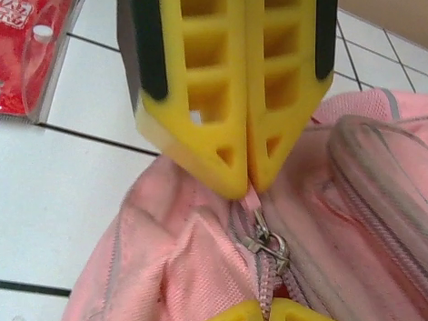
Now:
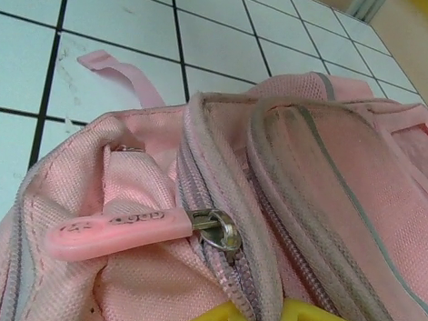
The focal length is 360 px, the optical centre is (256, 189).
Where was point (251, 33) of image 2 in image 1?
[353, 78]
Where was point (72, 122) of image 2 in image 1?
hidden
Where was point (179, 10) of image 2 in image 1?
hidden
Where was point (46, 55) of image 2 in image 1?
hidden
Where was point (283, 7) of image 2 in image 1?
[383, 51]
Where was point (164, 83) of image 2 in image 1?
hidden
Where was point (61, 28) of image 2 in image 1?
hidden
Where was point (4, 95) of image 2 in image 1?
[140, 135]
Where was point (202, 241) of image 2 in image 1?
moved
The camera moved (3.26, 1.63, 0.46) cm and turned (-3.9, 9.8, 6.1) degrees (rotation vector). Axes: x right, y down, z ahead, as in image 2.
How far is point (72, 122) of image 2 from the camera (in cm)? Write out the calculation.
In image 1: hidden, so can't triangulate
Estimated depth ≈ 23.0 cm
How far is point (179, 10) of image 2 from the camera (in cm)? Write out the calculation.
In image 1: hidden, so can't triangulate
Estimated depth ≈ 38.3 cm
